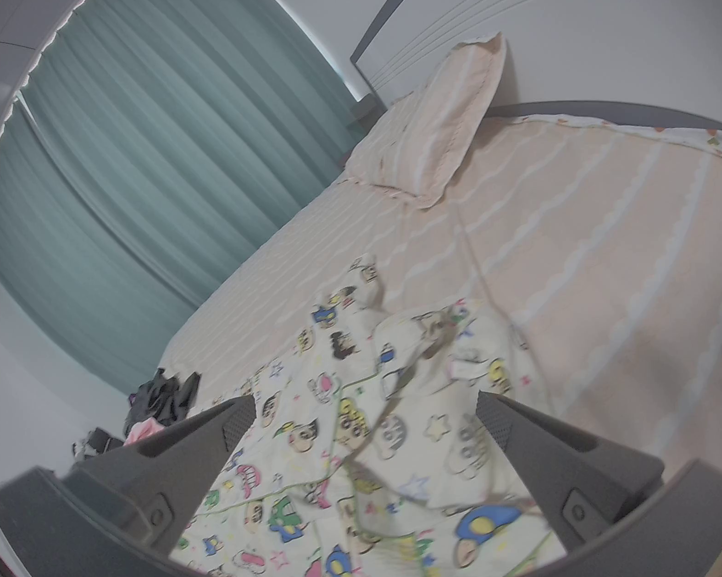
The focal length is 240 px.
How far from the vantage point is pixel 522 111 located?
16.16 inches

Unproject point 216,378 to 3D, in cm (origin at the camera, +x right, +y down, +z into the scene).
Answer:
(-34.3, 21.6, 49.1)

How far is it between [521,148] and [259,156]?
139.5 centimetres

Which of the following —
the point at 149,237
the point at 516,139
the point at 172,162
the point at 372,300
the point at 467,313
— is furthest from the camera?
the point at 149,237

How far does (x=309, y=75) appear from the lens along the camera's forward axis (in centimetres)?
110.8

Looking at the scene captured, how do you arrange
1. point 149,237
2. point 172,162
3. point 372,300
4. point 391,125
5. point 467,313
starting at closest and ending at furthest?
point 467,313, point 372,300, point 391,125, point 172,162, point 149,237

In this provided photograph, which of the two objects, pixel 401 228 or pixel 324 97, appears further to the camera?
pixel 324 97

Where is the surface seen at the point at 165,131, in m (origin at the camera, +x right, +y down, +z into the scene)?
(-1.174, -0.933, 0.986)

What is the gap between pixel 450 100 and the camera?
38.5 centimetres

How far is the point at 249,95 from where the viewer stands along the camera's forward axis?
1061mm

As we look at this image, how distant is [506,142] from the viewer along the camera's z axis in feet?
1.278

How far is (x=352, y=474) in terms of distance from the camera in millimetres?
178

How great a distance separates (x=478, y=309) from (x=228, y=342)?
24.71 inches

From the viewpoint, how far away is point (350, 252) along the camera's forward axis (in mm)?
478

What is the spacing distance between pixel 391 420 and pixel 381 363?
55 mm

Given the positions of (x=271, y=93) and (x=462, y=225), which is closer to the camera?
(x=462, y=225)

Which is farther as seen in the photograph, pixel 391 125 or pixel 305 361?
pixel 391 125

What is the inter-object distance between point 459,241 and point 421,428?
9.35 inches

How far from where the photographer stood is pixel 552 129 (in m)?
0.317

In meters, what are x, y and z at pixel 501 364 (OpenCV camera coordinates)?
(0.101, 0.055, 0.153)

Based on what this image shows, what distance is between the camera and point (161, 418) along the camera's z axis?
0.482 m

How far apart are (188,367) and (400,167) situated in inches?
35.83

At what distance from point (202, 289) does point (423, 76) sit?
1764 millimetres
